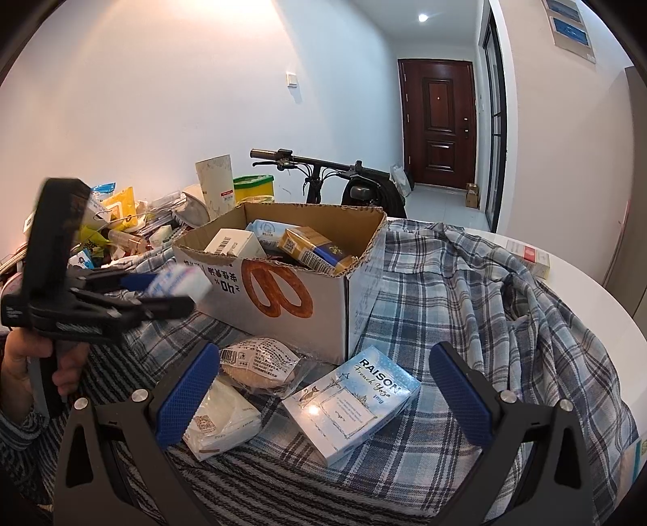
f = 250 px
1. Depth of the scooter near (x=324, y=178) minus depth of the pack near (x=182, y=281)? Tell me briefly.
Just about 62.2 centimetres.
2. Can you estimate how far the light blue Raison box near (x=352, y=409) is from the white packet near (x=223, y=421)? Tell me briefly.
Somewhere around 8.9 centimetres.
3. Work out how far the plaid shirt near (x=465, y=291) is from the camera's viewpoint. Tell me briefly.
Its depth is about 25.5 centimetres.
4. The small red-and-white box near (x=530, y=257) and the pack near (x=182, y=281): distance? Tell me briefly.
The distance is about 46.2 centimetres.
5. Camera distance of the bagged bun near (x=259, y=364)? Tell me briefly.
It's roughly 16.4 centimetres from the lens.
6. Find the real distance, not the image one, between the bagged bun near (x=259, y=364) and the plaid shirt near (x=465, y=291). Tell me briefly.
Around 23.4 centimetres.
